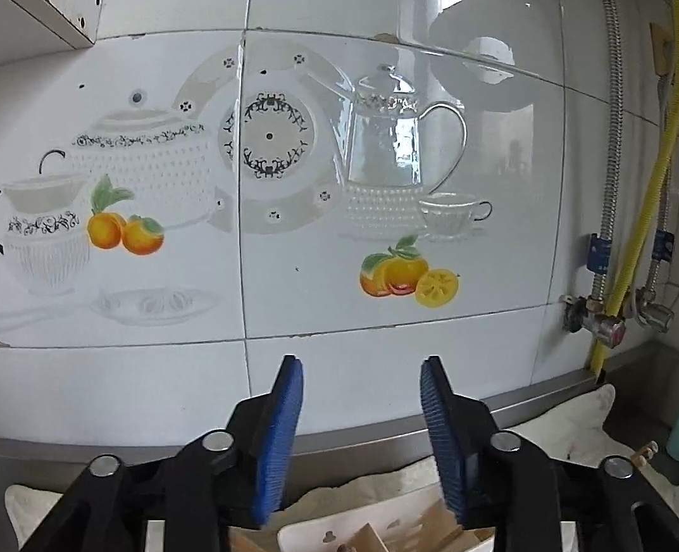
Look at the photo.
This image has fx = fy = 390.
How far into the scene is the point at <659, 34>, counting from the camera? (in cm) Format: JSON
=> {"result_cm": 35.3}
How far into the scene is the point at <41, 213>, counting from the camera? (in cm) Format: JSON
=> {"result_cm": 24.2}
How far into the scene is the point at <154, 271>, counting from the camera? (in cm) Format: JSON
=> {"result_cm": 28.3}
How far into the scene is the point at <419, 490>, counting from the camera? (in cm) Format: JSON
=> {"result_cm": 25.1}
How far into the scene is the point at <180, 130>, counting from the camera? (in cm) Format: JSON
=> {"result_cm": 26.0}
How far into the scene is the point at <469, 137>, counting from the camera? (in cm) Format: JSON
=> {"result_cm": 32.5}
